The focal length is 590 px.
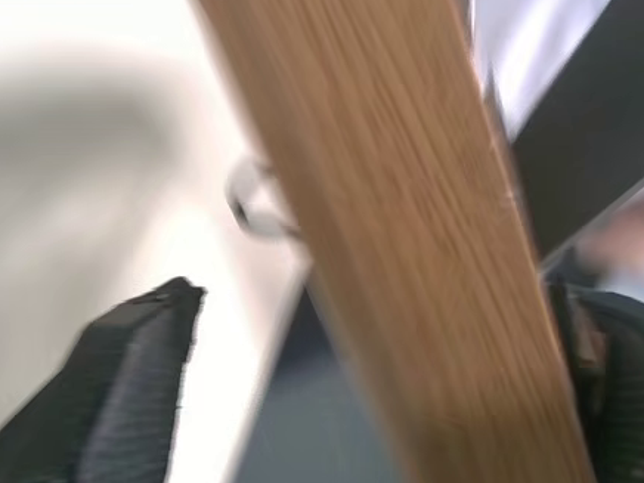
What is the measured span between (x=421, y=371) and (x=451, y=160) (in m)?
0.028

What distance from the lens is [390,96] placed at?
0.072 m

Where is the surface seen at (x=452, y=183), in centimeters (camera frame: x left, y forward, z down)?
(-1.7, 7.4, -0.7)

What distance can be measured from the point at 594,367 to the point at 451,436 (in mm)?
24

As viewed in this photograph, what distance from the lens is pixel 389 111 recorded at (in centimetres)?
7.3

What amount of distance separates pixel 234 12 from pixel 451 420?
0.192ft

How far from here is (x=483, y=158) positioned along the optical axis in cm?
7.4

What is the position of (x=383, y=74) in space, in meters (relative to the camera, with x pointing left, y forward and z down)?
(-0.008, 0.072, -0.020)

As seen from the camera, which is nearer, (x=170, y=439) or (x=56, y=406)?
(x=56, y=406)

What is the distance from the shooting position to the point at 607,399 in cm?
8.1

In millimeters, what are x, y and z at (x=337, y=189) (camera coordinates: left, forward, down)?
(-2, 74, -7)

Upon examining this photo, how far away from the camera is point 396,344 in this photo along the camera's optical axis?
7.6 cm

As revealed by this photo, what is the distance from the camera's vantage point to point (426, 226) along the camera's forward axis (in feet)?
0.245

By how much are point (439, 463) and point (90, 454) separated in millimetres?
44

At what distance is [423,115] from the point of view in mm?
73

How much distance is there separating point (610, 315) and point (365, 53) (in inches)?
1.96

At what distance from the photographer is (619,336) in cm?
7.9

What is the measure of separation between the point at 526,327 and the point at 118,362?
0.051 metres

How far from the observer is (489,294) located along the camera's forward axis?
0.075 m
